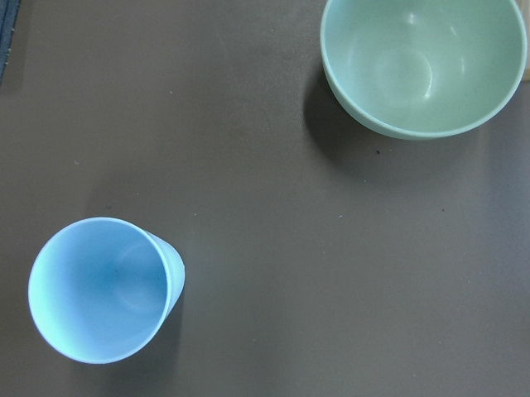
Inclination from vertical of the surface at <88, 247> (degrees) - 5°
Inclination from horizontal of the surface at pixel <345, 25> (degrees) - 64°
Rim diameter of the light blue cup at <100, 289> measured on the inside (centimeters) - 7.2 cm
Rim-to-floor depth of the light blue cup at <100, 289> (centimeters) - 8.2 cm
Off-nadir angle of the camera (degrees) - 7°
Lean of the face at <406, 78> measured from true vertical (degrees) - 86°
